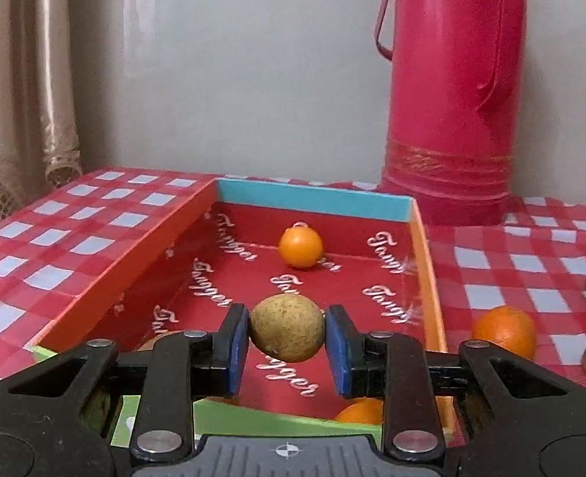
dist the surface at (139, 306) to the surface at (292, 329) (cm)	14.8
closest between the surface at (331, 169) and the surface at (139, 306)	surface at (139, 306)
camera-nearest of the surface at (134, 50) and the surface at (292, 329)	surface at (292, 329)
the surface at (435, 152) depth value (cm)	40.5
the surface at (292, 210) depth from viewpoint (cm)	36.1
